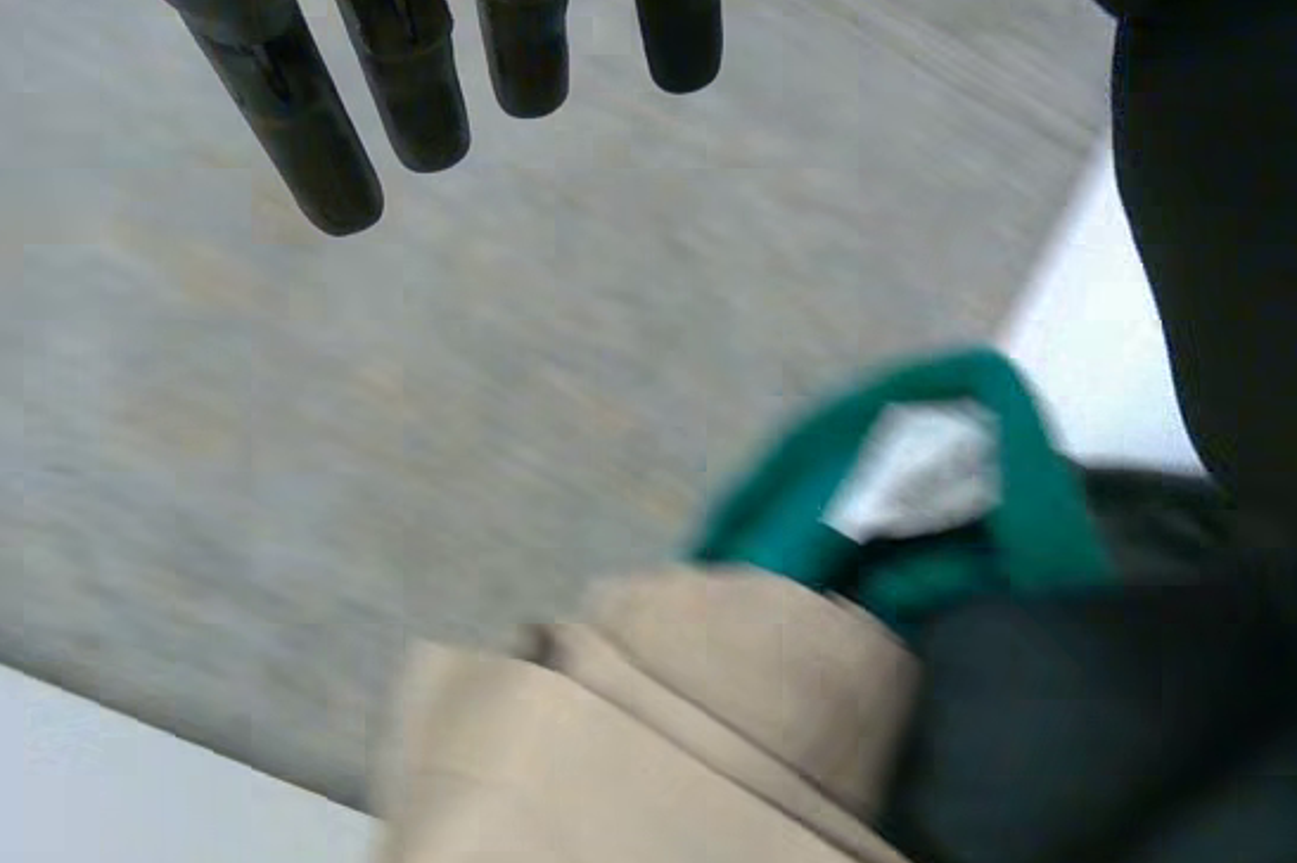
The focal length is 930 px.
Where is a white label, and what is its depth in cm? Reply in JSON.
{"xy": [925, 475], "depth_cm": 24.6}
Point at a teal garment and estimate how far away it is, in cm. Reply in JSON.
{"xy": [1034, 541], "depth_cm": 21.2}
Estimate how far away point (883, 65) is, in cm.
53.2
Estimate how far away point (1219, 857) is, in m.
0.18
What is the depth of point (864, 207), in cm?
54.5
